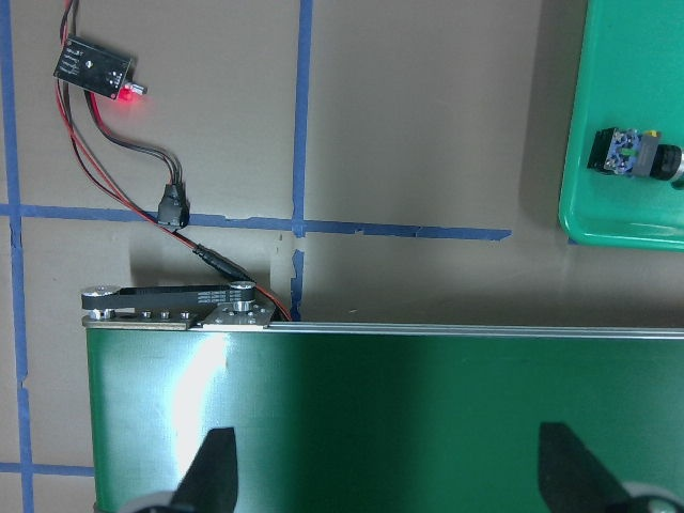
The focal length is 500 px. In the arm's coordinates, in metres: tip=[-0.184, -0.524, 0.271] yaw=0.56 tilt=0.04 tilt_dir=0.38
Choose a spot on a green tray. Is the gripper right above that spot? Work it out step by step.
Green tray: at (631, 80)
Spot straight below the gripper: (348, 285)
Error right in the image ~ 0.239 m
Error up in the image ~ 0.171 m
Image right, in the arm's axes = (cos(yaw), sin(yaw)) = (cos(0.56), sin(0.56)) = (0.847, 0.531)
Image up, in the arm's axes = (-sin(yaw), cos(yaw)) = (-0.531, 0.847)
Move = error right * image right + error up * image up = 0.239 * (0.847, 0.531) + 0.171 * (-0.531, 0.847) = (0.112, 0.272) m
Target = tip + move = (-0.184, -0.524) + (0.112, 0.272) = (-0.072, -0.252) m
Length of the move = sqrt(0.112**2 + 0.272**2) = 0.294 m
Lined up (within 0.02 m)? 0.294 >= 0.02, so no
